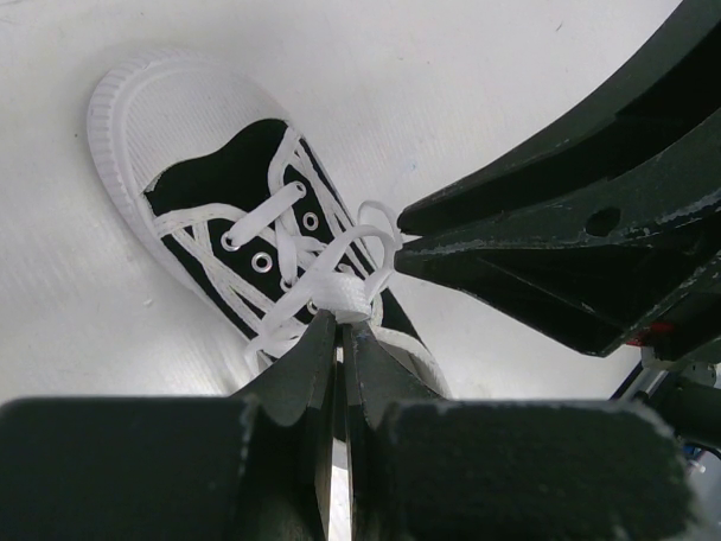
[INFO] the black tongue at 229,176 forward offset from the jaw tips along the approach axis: 8 cm
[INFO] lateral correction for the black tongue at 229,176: left
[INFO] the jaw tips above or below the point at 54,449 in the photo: above
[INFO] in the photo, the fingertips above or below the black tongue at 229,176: below
